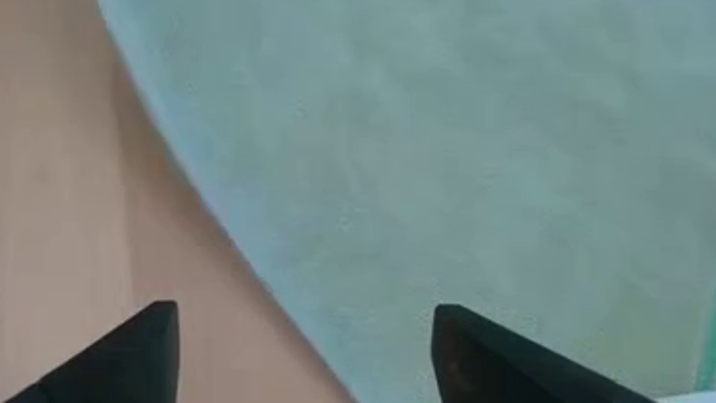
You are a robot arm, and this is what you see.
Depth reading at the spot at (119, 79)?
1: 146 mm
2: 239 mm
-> 2
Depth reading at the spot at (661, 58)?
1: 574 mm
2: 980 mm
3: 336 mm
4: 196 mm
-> 3
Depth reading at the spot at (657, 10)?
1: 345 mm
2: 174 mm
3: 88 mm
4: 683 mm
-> 1
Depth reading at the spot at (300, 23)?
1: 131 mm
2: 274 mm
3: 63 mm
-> 2
